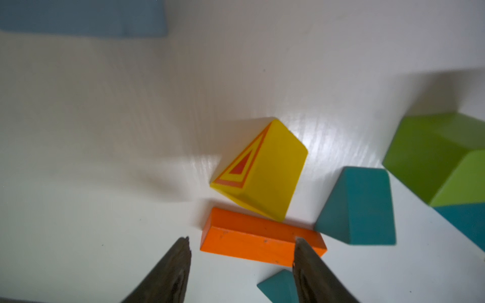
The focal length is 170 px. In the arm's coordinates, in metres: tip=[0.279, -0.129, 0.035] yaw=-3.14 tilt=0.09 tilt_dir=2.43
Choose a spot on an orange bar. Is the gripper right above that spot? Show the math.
Orange bar: pixel (248, 225)
Going straight down, the gripper lands at: (239, 216)
Offset right in the image ≈ 0.006 m
Offset up in the image ≈ -0.007 m
Image right, in the arm's axes = (cos(yaw), sin(yaw)) = (cos(-3.14), sin(-3.14)) = (-1.000, -0.002)
Image up, in the arm's axes = (-sin(yaw), cos(yaw)) = (0.002, -1.000)
Move = offset right × image right + offset up × image up = 0.006 × (-1.000, -0.002) + (-0.007) × (0.002, -1.000) = (-0.006, 0.007) m
Goal = tip + move = (0.279, -0.129) + (-0.006, 0.007) = (0.273, -0.122) m
Length of the move = √((-0.006)² + 0.007²) = 0.009 m
Lined up (within 0.02 m)? 0.009 < 0.02, so yes
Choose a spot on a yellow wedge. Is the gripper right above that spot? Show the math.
Yellow wedge: pixel (265, 170)
Going straight down, the gripper lands at: (239, 216)
Offset right in the image ≈ 0.011 m
Offset up in the image ≈ 0.046 m
Image right, in the arm's axes = (cos(yaw), sin(yaw)) = (cos(-3.14), sin(-3.14)) = (-1.000, -0.002)
Image up, in the arm's axes = (-sin(yaw), cos(yaw)) = (0.002, -1.000)
Move = offset right × image right + offset up × image up = 0.011 × (-1.000, -0.002) + 0.046 × (0.002, -1.000) = (-0.011, -0.046) m
Goal = tip + move = (0.279, -0.129) + (-0.011, -0.046) = (0.268, -0.175) m
Length of the move = √((-0.011)² + (-0.046)²) = 0.047 m
Lined up (within 0.02 m)? 0.047 ≥ 0.02, so no
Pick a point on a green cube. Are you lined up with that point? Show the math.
Green cube: pixel (440, 157)
Going straight down, the gripper lands at: (239, 216)
Offset right in the image ≈ 0.086 m
Offset up in the image ≈ 0.053 m
Image right, in the arm's axes = (cos(yaw), sin(yaw)) = (cos(-3.14), sin(-3.14)) = (-1.000, -0.002)
Image up, in the arm's axes = (-sin(yaw), cos(yaw)) = (0.002, -1.000)
Move = offset right × image right + offset up × image up = 0.086 × (-1.000, -0.002) + 0.053 × (0.002, -1.000) = (-0.086, -0.053) m
Goal = tip + move = (0.279, -0.129) + (-0.086, -0.053) = (0.193, -0.182) m
Length of the move = √((-0.086)² + (-0.053)²) = 0.101 m
Lined up (within 0.02 m)? 0.101 ≥ 0.02, so no
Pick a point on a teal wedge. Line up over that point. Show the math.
Teal wedge: pixel (359, 207)
Going straight down, the gripper lands at: (239, 216)
Offset right in the image ≈ 0.069 m
Offset up in the image ≈ 0.015 m
Image right, in the arm's axes = (cos(yaw), sin(yaw)) = (cos(-3.14), sin(-3.14)) = (-1.000, -0.002)
Image up, in the arm's axes = (-sin(yaw), cos(yaw)) = (0.002, -1.000)
Move = offset right × image right + offset up × image up = 0.069 × (-1.000, -0.002) + 0.015 × (0.002, -1.000) = (-0.069, -0.015) m
Goal = tip + move = (0.279, -0.129) + (-0.069, -0.015) = (0.210, -0.144) m
Length of the move = √((-0.069)² + (-0.015)²) = 0.071 m
Lined up already (within 0.02 m)? 0.071 ≥ 0.02, so no
